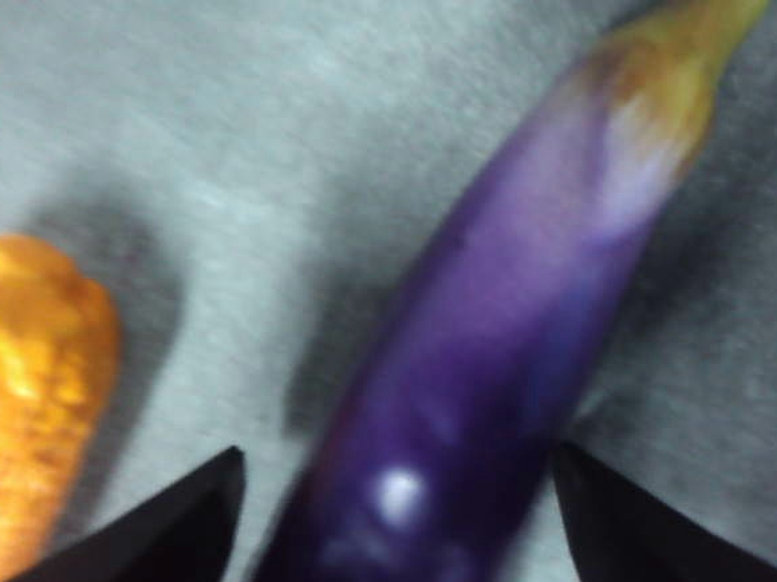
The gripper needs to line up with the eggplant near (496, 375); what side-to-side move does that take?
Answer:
right: 1.3cm
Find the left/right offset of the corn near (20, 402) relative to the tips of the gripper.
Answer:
left: 7.6cm
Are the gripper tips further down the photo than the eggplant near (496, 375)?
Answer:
yes
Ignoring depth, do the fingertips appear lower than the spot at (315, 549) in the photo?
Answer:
no
